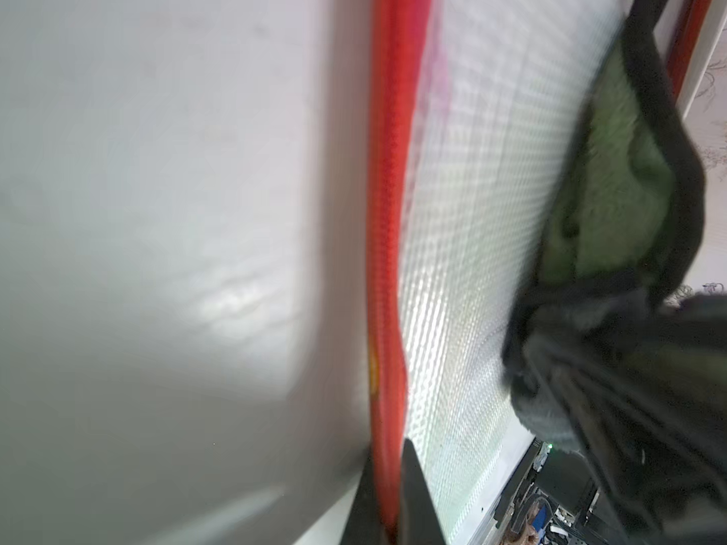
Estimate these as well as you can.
Prompt: I need the depth offset of the spot at pixel 455,418 relative to the spot at pixel 173,1, please. Report lengths in m.
Response: 0.112m

Prompt: Give me the depth of the spot at pixel 398,479. Report lengths in m.
Response: 0.077m

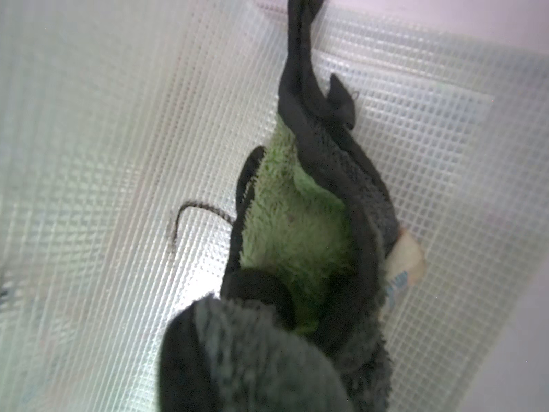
Prompt: Give me the depth of the spot at pixel 524,310. Report lengths in m.
Response: 0.079m

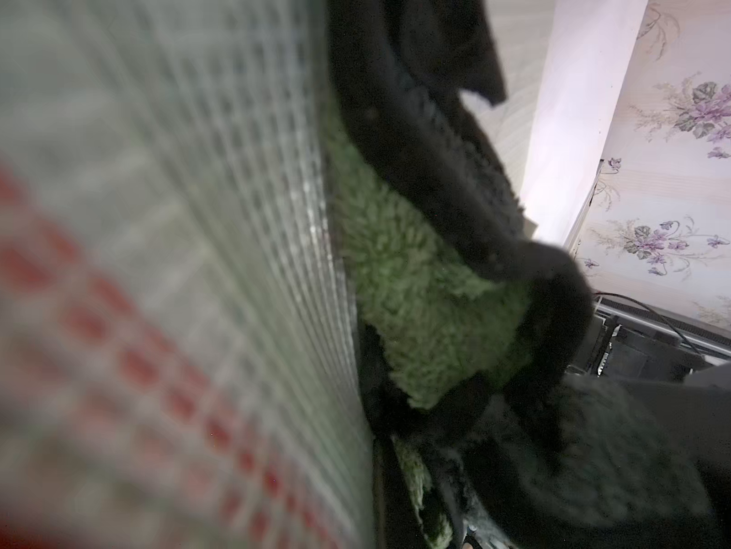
Prompt: Give me the depth of the spot at pixel 383,460. Report lengths in m.
Response: 0.082m

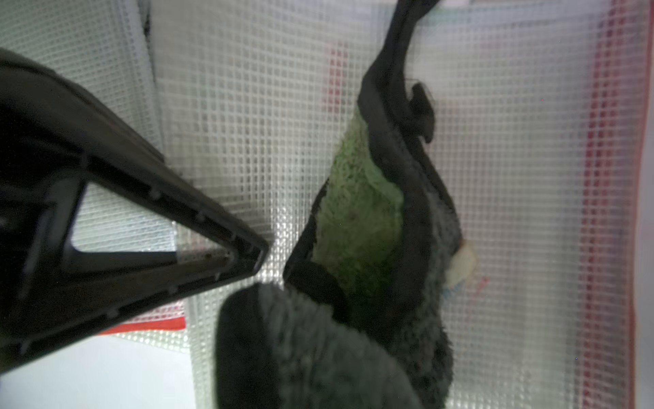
Prompt: Give me the depth of the spot at pixel 454,47. Report lengths in m.
Response: 0.091m

